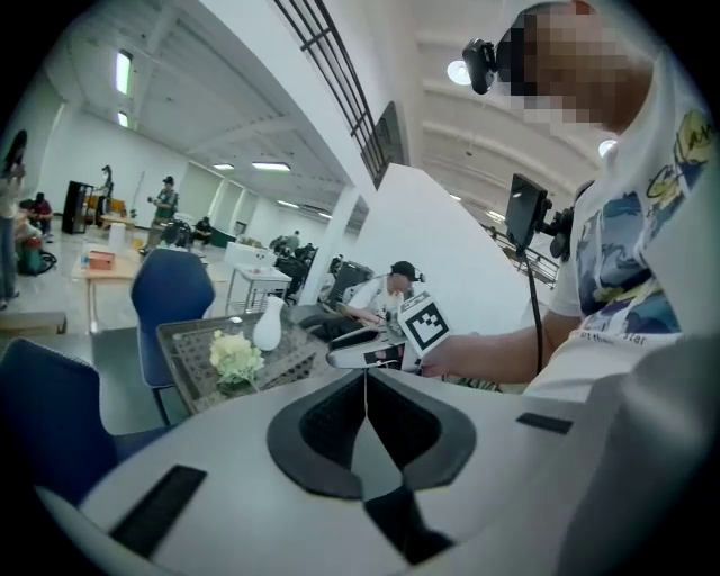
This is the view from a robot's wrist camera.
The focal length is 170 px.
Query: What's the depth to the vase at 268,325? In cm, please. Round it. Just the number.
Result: 59
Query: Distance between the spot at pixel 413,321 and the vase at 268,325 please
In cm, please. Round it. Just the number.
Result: 57
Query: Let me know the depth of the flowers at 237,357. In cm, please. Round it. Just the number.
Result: 40
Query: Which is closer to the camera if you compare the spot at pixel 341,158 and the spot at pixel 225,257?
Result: spot at pixel 341,158
